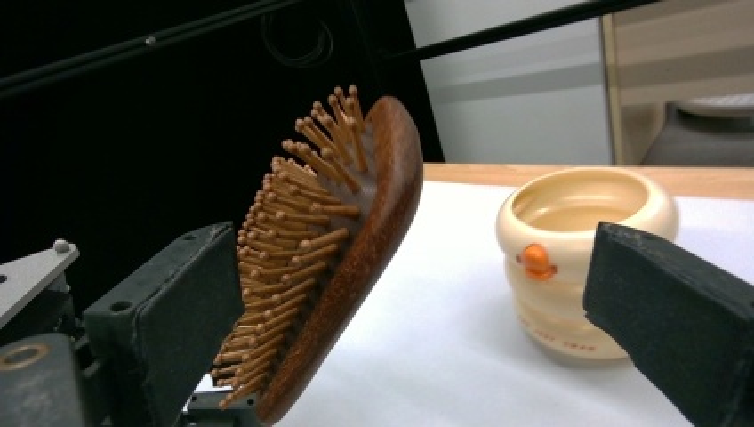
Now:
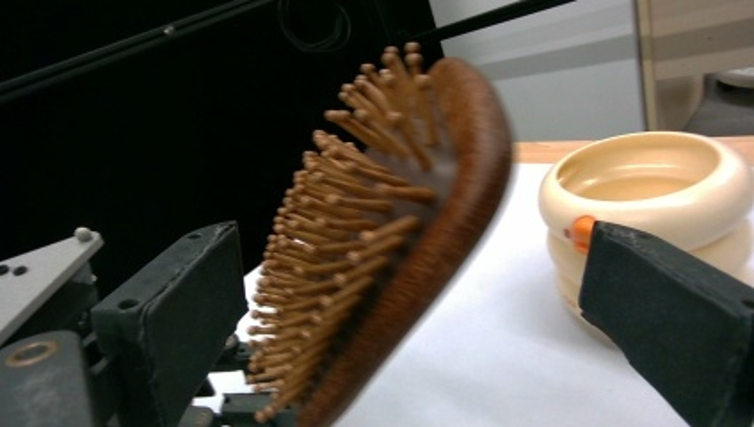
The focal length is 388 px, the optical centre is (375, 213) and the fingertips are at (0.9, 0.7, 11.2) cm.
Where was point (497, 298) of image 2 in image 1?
[460, 315]
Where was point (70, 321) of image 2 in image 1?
[46, 327]
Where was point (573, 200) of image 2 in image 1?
[524, 228]
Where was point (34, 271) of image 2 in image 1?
[14, 279]
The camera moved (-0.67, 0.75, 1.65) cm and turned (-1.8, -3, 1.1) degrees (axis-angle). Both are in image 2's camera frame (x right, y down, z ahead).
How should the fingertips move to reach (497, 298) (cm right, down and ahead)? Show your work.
Same point in image 1: (460, 315)
Lens distortion: small
Corrected for the turn = (460, 315) rotated by (1.8, 3, -1.1) degrees = (483, 301)
Shift in x = 483 - 497 = -14 px
Pixels from centre = 483 - 375 = 108 px
Depth = (focal length * move right - pixels from centre * move ahead) / shift = (388 * (-0.67) - 108 * 1.65) / (-14) = (-259.96 - 178.2) / (-14) = -438.16 / (-14) = 31.3 cm
Right of the camera = (x - centre x) * depth / focal length = (497 - 375) * 31.3 / 388 = 9.8 cm
Down from the camera = (y - centre y) * depth / focal length = (298 - 213) * 31.3 / 388 = 6.9 cm
Offset = (right, down, depth) - fingertips = (9.8, 6.9, 31.3) - (0.9, 0.7, 11.2) = (8.9, 6.2, 20.1) cm
Between the fingers? no
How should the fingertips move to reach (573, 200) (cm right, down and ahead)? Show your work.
Same point in image 1: (524, 228)
Lens distortion: small
Corrected for the turn = (524, 228) rotated by (1.8, 3, -1.1) degrees = (548, 213)
Shift in x = 548 - 573 = -25 px
Pixels from centre = 548 - 375 = 173 px
Depth = (focal length * move right - pixels from centre * move ahead) / shift = (388 * (-0.67) - 173 * 1.65) / (-25) = (-259.96 - 285.45) / (-25) = -545.41 / (-25) = 21.8 cm
Right of the camera = (x - centre x) * depth / focal length = (573 - 375) * 21.8 / 388 = 11.1 cm
Down from the camera = (y - centre y) * depth / focal length = (200 - 213) * 21.8 / 388 = -0.7 cm
Offset = (right, down, depth) - fingertips = (11.1, -0.7, 21.8) - (0.9, 0.7, 11.2) = (10.2, -1.4, 10.6) cm
Between the fingers? no
